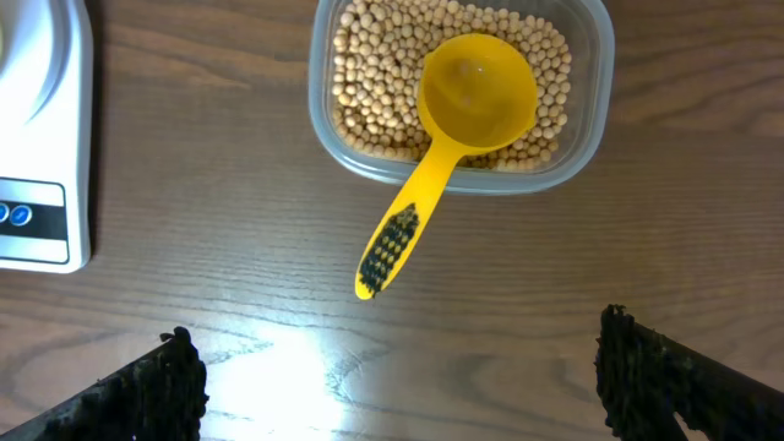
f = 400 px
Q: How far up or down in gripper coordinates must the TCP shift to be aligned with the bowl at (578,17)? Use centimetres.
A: Up by 8.1 centimetres
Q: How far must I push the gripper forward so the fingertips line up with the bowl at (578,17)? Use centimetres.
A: 16.9 centimetres
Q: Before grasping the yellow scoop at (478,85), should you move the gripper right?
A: Yes
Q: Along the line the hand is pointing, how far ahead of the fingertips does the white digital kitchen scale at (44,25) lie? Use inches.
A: 7.2 inches
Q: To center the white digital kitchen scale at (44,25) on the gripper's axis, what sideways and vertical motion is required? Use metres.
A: Left by 0.202 metres, then up by 0.078 metres
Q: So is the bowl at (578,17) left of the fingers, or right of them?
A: Right
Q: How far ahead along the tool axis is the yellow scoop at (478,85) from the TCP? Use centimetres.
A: 16.2 centimetres
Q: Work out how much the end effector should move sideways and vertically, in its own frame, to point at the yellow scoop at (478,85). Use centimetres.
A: Right by 5.0 centimetres, then up by 4.7 centimetres
